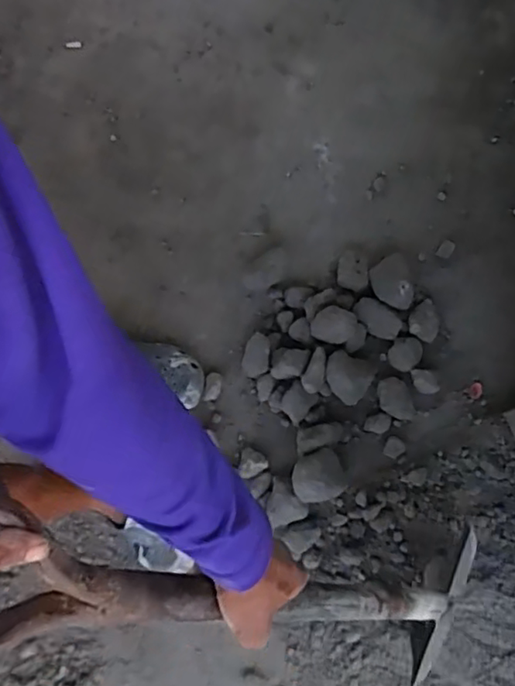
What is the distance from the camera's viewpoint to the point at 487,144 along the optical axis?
1.280 m

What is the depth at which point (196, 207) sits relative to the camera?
1273mm

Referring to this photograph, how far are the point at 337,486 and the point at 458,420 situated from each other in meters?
0.290

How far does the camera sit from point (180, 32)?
1427mm

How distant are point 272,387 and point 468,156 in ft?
2.275

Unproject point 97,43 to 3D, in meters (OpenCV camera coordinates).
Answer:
(-0.381, -0.721, 1.399)

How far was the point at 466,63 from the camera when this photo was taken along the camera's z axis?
1332 millimetres

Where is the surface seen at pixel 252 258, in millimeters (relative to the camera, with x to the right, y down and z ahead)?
(-8, -180, 1227)

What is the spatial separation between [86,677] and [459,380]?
0.871m

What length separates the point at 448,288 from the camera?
3.901 feet

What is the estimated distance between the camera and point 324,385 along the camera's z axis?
44.77 inches

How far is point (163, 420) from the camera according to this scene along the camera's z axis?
0.349 meters

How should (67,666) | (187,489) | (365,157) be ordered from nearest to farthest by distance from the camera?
(187,489)
(67,666)
(365,157)

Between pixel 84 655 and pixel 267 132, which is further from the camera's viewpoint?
pixel 267 132

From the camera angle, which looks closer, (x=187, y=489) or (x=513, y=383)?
(x=187, y=489)

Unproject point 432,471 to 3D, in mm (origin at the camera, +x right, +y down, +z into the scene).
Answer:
(331, 240, 1098)

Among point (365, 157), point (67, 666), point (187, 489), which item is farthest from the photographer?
point (365, 157)

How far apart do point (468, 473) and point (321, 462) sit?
28.8cm

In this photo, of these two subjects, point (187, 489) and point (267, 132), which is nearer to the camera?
point (187, 489)

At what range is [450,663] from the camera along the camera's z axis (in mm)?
1049

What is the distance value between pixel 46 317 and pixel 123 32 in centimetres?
142.2

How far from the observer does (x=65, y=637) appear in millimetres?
1115

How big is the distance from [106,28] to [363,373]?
1.048 m
